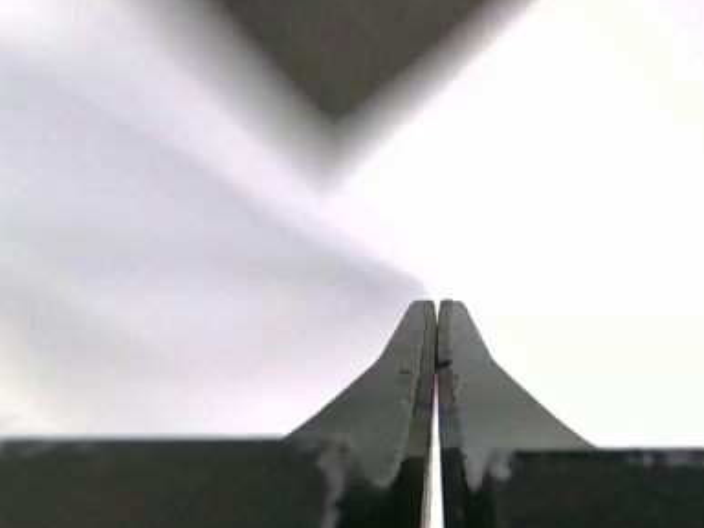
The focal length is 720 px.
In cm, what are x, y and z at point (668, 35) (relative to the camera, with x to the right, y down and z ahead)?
(6.1, -4.4, 12.9)

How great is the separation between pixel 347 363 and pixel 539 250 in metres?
0.051

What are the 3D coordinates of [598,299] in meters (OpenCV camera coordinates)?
(0.054, 0.008, 0.152)

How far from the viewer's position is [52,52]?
0.146 meters

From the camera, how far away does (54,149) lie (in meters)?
0.154

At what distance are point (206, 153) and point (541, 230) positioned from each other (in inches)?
2.82

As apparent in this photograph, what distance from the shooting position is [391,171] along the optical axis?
147 mm

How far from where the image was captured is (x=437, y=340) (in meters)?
0.120

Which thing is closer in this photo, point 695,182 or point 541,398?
point 695,182

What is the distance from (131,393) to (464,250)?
0.086m

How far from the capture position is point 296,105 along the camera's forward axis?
0.471 ft

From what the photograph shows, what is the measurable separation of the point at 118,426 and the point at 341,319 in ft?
0.203

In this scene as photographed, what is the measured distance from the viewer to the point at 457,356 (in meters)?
0.109

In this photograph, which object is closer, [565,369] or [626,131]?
[626,131]

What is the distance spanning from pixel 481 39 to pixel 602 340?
0.236 feet

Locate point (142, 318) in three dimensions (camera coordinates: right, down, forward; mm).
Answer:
(-47, 12, 167)

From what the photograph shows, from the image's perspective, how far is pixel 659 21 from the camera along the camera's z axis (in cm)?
12.8

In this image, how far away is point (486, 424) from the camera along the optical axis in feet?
0.271

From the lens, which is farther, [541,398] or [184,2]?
[541,398]

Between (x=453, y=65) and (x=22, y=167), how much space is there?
0.092 m

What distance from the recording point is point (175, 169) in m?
0.152
